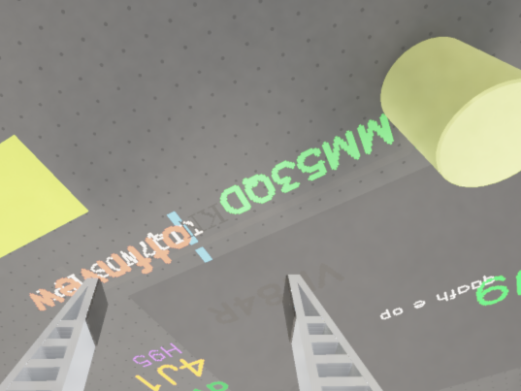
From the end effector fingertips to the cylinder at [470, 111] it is ten centimetres.
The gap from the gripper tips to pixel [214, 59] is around eight centimetres.
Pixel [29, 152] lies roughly eight centimetres from the fingertips.
